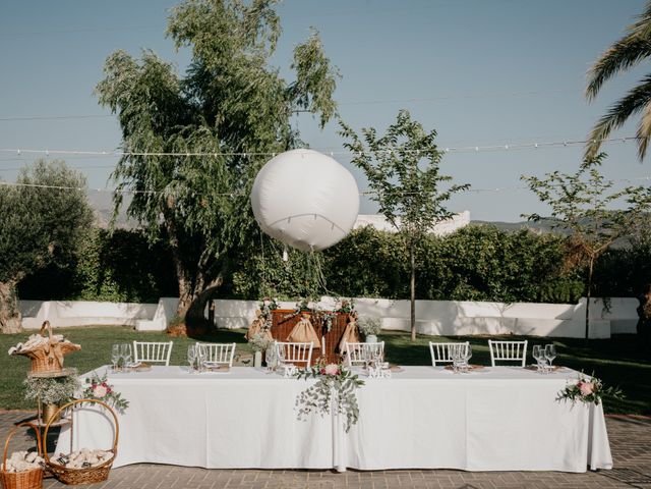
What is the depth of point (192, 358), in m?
7.504
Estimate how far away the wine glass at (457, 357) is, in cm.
751.6
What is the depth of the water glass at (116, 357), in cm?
736.7
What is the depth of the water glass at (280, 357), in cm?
736.7
